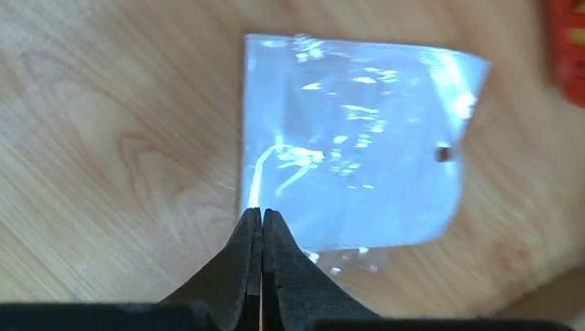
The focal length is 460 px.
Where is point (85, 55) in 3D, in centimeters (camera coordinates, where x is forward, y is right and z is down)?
(16.2, -7.5, -4.0)

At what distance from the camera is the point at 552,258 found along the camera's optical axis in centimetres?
27.3

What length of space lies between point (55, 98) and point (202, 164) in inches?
2.37

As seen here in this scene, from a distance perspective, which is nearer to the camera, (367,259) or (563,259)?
(367,259)

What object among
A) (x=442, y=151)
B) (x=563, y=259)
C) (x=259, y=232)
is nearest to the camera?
(x=259, y=232)

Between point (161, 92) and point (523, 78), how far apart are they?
17.5 centimetres

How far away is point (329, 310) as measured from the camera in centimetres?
7.6

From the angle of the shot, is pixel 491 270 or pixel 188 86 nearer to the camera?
pixel 188 86

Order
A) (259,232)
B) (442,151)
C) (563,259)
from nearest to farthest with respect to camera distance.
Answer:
(259,232), (442,151), (563,259)

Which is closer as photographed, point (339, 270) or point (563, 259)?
point (339, 270)

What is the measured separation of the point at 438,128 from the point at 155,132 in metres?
0.127

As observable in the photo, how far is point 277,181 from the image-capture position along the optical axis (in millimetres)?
198

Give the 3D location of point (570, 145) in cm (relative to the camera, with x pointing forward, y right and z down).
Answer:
(25.5, 14.9, -1.1)

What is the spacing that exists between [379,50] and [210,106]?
0.253 feet

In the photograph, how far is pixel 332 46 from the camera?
193mm

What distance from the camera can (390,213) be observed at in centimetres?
22.1

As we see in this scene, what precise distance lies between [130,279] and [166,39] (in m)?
0.099

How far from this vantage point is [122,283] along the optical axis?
0.188m

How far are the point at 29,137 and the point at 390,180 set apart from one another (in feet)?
0.497

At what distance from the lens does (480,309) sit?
0.865ft

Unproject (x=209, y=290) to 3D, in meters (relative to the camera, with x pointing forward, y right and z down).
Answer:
(0.083, -0.015, 0.023)

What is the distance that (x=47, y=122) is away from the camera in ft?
0.534

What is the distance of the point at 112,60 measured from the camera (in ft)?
0.542
